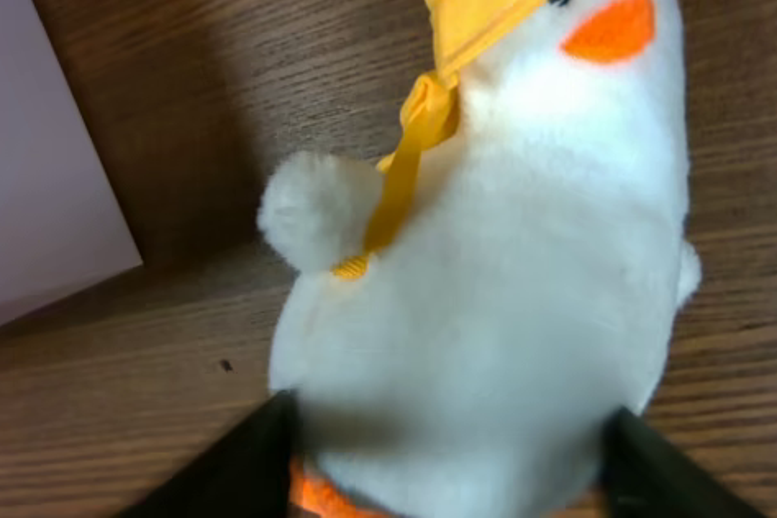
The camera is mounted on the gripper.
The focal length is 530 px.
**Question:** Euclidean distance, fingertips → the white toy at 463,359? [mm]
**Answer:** 22 mm

